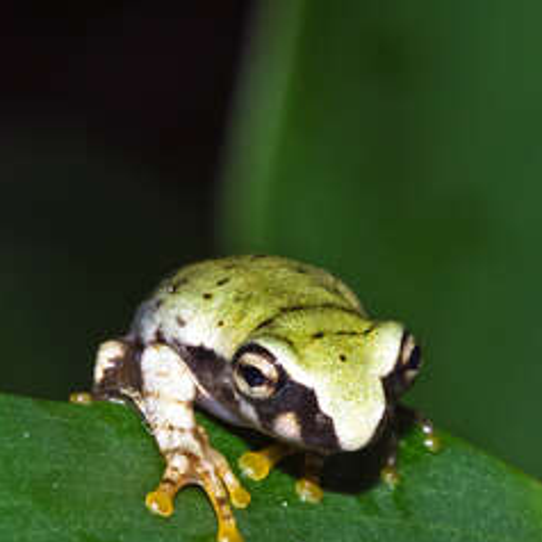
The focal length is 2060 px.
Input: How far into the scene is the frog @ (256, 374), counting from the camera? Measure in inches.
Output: The camera is 4.8 inches from the frog @ (256, 374).
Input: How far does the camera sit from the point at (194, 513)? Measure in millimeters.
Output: The point at (194, 513) sits about 108 millimeters away.
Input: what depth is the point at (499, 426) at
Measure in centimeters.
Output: Maybe 16.5 centimeters.
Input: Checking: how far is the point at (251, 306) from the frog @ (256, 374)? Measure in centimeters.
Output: Just about 0.9 centimeters.
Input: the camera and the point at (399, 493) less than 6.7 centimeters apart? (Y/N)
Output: N
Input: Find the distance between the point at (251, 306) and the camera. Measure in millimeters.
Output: Somewhere near 130 millimeters.
